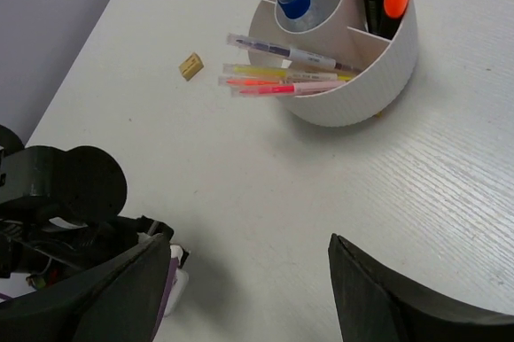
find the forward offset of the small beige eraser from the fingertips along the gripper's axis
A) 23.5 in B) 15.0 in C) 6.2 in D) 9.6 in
B

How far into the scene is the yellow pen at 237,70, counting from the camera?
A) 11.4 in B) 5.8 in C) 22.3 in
A

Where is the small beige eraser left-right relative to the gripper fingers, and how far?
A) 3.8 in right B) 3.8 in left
B

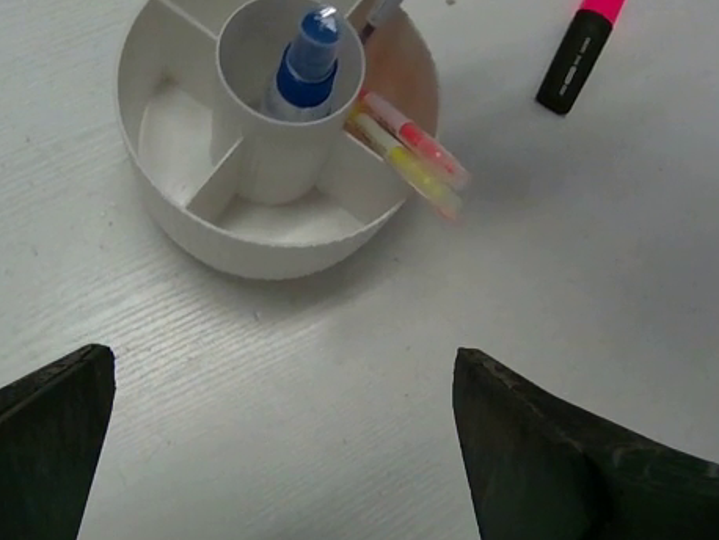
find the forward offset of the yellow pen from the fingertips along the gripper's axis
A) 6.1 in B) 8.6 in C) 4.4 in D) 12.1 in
A

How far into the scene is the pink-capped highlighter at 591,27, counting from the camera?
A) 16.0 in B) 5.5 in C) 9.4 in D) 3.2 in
A

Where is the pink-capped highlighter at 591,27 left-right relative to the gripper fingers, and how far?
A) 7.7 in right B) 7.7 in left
A

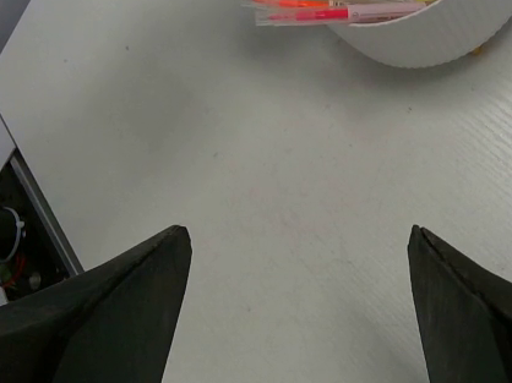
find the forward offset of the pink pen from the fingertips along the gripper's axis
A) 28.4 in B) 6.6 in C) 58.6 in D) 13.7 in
B

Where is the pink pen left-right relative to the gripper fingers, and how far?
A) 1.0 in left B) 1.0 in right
B

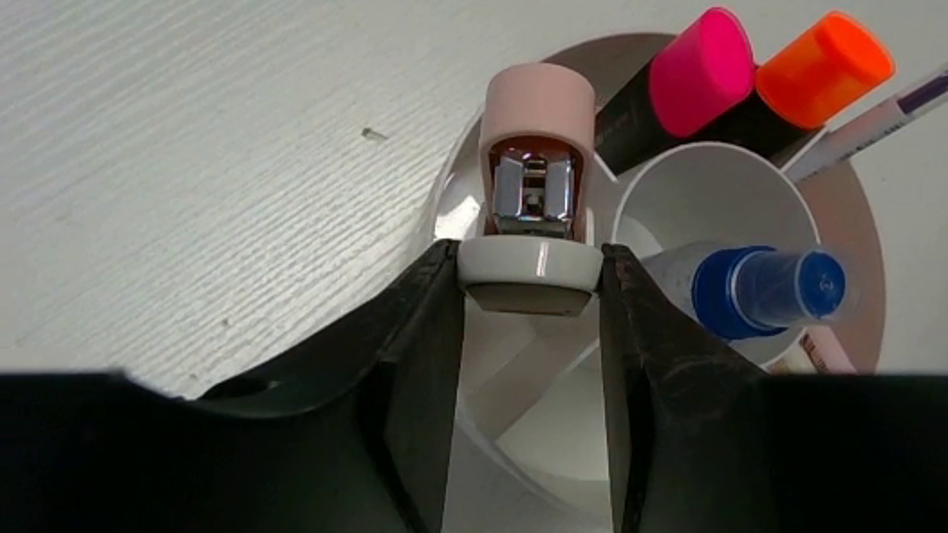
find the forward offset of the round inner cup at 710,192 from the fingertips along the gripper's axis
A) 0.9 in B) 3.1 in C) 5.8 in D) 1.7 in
D

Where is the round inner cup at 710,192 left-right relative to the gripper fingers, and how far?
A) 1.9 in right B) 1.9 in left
A

